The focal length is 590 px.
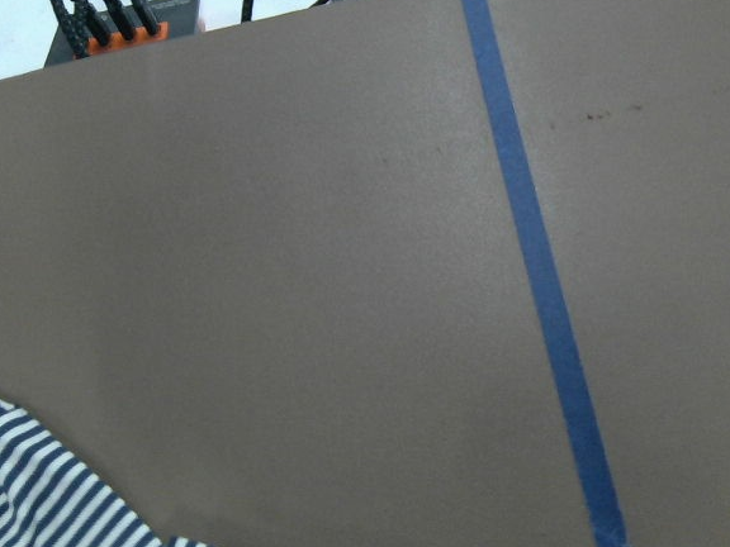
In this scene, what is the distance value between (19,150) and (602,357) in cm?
24.5

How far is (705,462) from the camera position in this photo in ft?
0.596

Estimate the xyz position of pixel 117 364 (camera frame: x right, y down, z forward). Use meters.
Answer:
(-0.091, 0.033, 0.217)

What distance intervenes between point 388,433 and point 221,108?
0.481ft

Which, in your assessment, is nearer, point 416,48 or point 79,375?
point 79,375

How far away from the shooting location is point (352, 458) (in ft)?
0.643

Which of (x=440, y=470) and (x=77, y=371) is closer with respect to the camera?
(x=440, y=470)

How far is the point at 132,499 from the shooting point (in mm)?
202

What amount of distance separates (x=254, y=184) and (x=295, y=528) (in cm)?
12.7

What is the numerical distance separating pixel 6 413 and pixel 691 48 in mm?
284

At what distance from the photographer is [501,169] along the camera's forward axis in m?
0.220

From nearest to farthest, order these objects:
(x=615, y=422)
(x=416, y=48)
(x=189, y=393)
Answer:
1. (x=615, y=422)
2. (x=189, y=393)
3. (x=416, y=48)

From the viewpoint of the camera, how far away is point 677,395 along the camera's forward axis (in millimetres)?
189

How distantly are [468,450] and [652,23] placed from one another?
0.180m

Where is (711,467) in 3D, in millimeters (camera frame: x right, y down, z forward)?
(109, 61, 181)

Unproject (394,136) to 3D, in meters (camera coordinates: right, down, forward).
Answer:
(0.012, -0.054, 0.229)

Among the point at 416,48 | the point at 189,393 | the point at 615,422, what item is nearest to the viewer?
the point at 615,422

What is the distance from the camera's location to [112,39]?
1.002 feet

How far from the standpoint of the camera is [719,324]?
193mm

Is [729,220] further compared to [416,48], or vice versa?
[416,48]

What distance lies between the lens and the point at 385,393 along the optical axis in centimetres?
20.1

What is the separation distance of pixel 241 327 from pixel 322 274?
0.116 feet

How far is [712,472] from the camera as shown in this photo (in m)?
0.181
